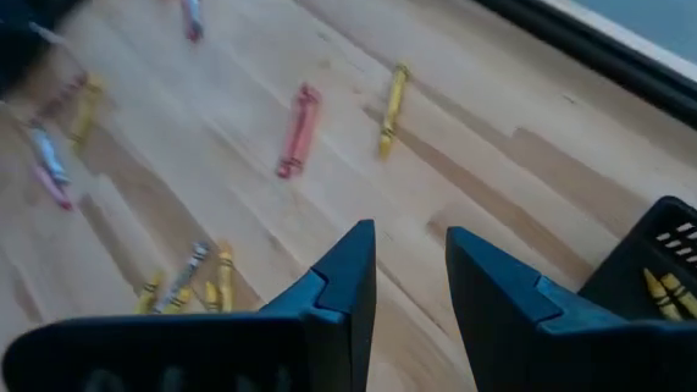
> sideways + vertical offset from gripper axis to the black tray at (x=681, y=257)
Shift 18.5 cm to the right and 8.7 cm down.
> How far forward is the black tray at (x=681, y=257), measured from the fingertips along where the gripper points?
Roughly 12.7 cm.
